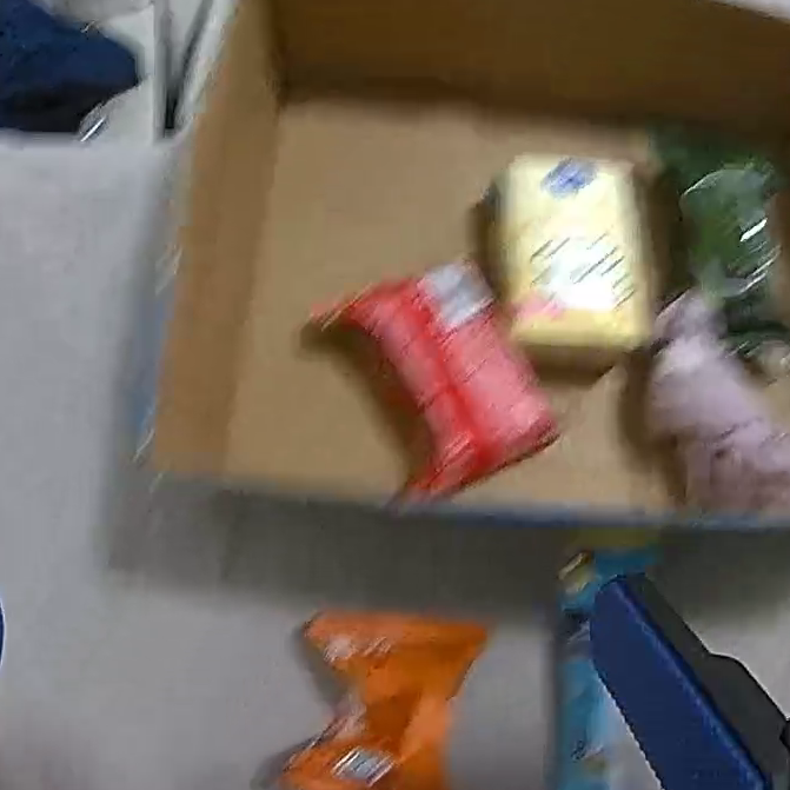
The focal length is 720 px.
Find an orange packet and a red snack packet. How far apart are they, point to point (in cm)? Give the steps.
Orange packet: at (402, 669), depth ≈ 27.7 cm
Red snack packet: at (435, 329), depth ≈ 30.6 cm
Gap across the image ≈ 14.2 cm
Depth gap = 30.6 − 27.7 = 2.9 cm
Total distance = √(gap across the image² + depth gap²) = √(14.2² + 2.9²) = 14.5 cm
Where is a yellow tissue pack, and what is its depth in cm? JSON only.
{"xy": [565, 217], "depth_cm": 30.9}
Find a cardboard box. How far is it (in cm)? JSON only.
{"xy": [376, 90], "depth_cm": 38.6}
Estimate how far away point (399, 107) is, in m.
0.380
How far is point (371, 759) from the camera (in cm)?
26.1
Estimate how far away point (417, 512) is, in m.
0.305
